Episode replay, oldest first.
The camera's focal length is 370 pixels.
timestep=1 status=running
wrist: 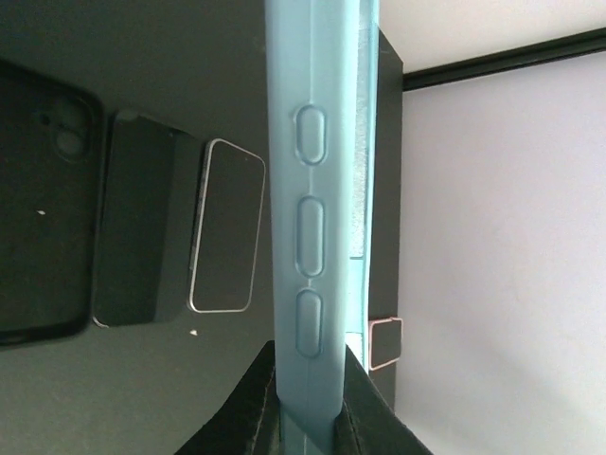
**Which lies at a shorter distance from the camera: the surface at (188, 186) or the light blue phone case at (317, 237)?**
The light blue phone case at (317, 237) is the nearer one.

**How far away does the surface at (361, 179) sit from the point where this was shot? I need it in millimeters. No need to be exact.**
The depth is 109 millimeters.

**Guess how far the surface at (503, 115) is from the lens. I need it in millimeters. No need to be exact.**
Roughly 706 millimeters.

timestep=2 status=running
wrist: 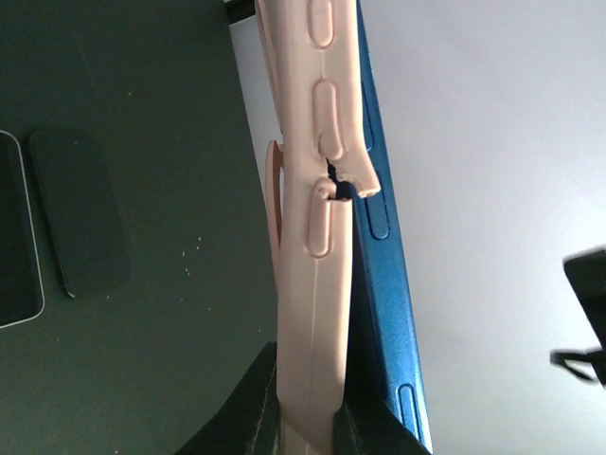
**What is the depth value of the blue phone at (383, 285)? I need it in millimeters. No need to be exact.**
The camera is 65 millimeters from the blue phone at (383, 285).

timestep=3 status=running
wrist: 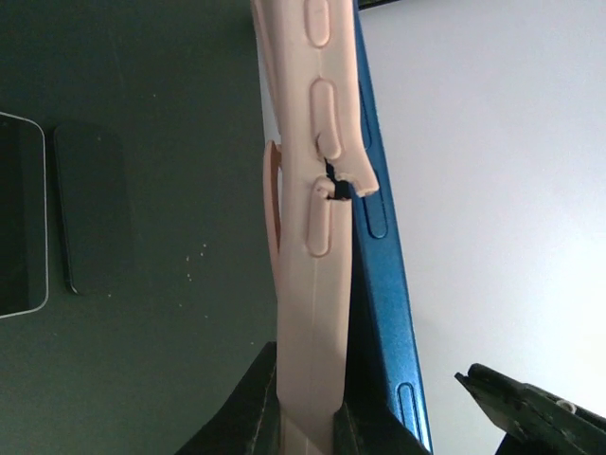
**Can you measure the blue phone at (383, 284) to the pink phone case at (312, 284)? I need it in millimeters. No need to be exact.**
Close to 14 millimeters.

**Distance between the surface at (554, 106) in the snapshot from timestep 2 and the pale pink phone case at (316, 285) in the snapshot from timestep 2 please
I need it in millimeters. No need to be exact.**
Close to 686 millimeters.

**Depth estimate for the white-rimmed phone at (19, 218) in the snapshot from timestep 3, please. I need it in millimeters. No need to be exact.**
That's 275 millimeters.

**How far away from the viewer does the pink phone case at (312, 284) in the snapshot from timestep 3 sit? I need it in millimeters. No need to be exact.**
Depth: 59 millimeters.

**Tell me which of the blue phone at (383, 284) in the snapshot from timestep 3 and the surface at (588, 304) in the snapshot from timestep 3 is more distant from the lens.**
The surface at (588, 304) in the snapshot from timestep 3 is further.

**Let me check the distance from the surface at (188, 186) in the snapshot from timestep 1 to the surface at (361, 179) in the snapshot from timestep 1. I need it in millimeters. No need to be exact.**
Roughly 216 millimeters in a straight line.

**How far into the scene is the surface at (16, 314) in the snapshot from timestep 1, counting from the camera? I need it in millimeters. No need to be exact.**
199 millimeters from the camera.

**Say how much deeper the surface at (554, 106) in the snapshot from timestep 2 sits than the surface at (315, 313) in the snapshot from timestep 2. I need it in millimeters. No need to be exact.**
The surface at (554, 106) in the snapshot from timestep 2 sits 523 millimeters further back.

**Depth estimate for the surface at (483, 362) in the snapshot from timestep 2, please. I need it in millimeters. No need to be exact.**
That's 673 millimeters.

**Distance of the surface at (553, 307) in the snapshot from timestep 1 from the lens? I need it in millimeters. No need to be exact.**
That's 638 millimeters.

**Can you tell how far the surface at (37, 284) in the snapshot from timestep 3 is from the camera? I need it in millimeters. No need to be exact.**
Depth: 287 millimeters.

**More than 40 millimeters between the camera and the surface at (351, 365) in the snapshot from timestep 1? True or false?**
True

